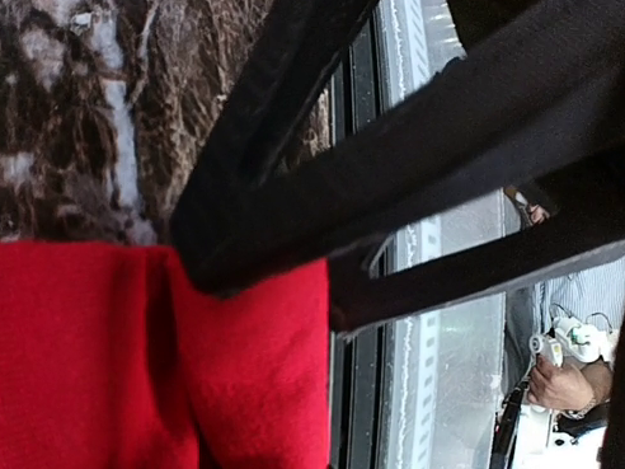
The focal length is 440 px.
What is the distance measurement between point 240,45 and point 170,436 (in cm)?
9.2

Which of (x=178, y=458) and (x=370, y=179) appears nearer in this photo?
(x=370, y=179)

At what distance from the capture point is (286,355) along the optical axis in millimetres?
74

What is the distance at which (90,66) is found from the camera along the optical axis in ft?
0.219

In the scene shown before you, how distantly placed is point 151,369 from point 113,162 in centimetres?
3.8

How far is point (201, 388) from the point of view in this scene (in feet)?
0.234

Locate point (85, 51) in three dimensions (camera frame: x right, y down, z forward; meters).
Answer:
(-0.039, -0.033, 0.066)

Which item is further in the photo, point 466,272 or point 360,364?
point 360,364

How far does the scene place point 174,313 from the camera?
7.4cm

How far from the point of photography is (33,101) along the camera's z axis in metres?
0.057

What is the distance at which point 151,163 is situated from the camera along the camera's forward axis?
0.079 metres

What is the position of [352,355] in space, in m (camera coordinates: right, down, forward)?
(0.015, 0.043, 0.152)

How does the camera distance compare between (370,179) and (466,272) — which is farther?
(466,272)

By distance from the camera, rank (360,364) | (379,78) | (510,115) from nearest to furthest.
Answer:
(510,115) < (360,364) < (379,78)

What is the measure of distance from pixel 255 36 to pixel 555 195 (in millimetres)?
85

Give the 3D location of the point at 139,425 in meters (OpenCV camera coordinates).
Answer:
(-0.030, 0.033, 0.066)

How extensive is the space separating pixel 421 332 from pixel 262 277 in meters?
0.167

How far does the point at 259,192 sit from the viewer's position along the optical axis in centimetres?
5.8

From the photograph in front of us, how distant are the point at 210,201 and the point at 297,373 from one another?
0.035 m

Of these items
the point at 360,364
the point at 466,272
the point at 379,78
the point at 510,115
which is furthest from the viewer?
the point at 379,78

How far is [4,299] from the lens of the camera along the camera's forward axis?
49 mm

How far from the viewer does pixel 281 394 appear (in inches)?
2.85

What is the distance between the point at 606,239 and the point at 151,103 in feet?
0.318
